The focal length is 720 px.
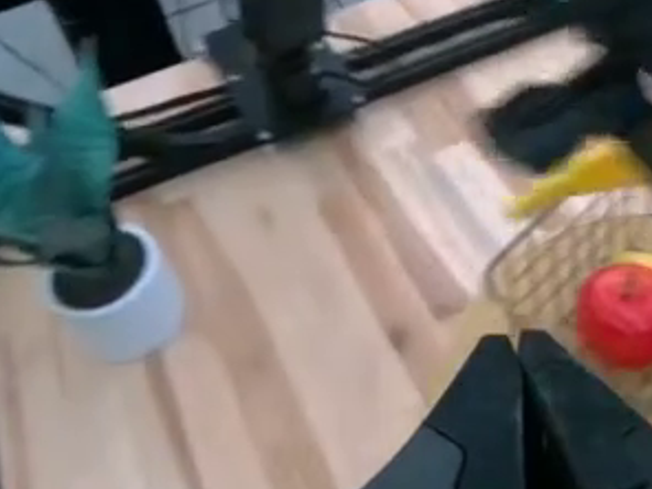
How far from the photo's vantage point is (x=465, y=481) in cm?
6.1

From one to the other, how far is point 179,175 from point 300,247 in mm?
181

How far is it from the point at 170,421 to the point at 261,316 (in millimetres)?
119

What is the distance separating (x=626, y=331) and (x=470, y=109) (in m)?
0.363

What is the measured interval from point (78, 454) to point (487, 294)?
1.205ft

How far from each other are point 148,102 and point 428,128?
1.112 ft

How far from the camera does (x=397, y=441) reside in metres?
0.564

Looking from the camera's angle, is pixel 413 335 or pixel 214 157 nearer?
pixel 413 335

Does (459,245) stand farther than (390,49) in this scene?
No

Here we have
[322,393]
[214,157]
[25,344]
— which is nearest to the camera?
[322,393]

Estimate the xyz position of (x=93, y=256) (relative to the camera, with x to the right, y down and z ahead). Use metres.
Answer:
(-0.178, 0.010, 0.591)

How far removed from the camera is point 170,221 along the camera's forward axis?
0.766 m

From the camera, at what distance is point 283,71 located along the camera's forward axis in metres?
0.756

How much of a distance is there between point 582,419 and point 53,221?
502mm

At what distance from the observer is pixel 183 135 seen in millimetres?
809

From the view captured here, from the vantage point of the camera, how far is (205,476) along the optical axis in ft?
1.907

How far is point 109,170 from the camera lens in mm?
571

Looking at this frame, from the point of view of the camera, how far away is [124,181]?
798mm

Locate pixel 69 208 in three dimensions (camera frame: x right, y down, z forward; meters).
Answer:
(-0.180, -0.026, 0.543)

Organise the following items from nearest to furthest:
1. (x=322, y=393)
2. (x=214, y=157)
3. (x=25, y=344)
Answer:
(x=322, y=393)
(x=25, y=344)
(x=214, y=157)

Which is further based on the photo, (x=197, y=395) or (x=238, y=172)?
(x=238, y=172)

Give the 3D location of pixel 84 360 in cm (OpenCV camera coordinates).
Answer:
(-21.1, 10.3, 67.5)

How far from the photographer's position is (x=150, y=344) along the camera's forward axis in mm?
660
